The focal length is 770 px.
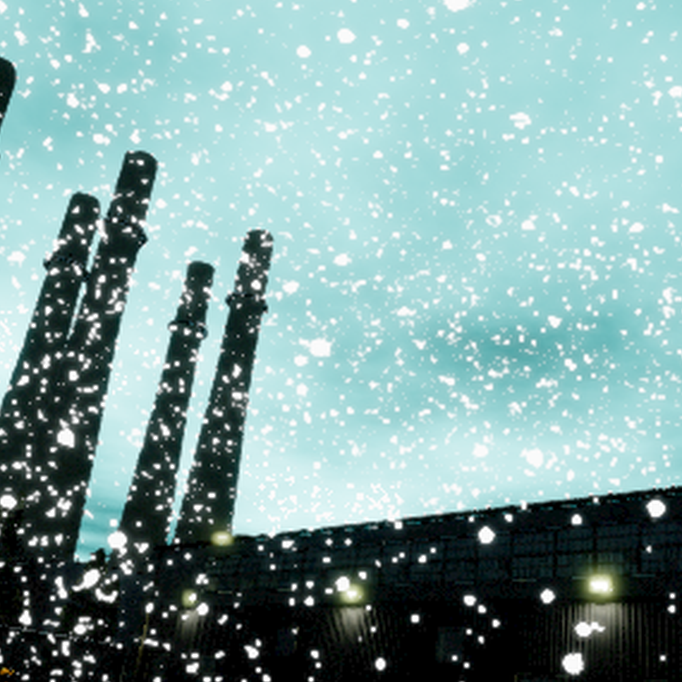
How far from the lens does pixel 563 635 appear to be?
19059 mm

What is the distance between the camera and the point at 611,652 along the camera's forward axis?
708 inches

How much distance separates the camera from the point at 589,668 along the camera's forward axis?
59.6 ft

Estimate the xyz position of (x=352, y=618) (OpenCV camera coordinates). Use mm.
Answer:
(465, 9506, 24526)

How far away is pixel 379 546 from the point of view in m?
25.3

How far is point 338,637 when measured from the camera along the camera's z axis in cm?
2461

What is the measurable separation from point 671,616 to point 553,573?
353cm

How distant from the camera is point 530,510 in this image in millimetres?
21472

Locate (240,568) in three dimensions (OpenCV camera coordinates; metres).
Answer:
(-3.96, 9.48, 30.10)

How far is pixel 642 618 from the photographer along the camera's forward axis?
1781cm

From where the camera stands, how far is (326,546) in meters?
26.9

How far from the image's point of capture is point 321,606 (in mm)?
25774

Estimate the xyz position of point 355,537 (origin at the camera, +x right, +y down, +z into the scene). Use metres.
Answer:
(0.58, 7.13, 26.07)
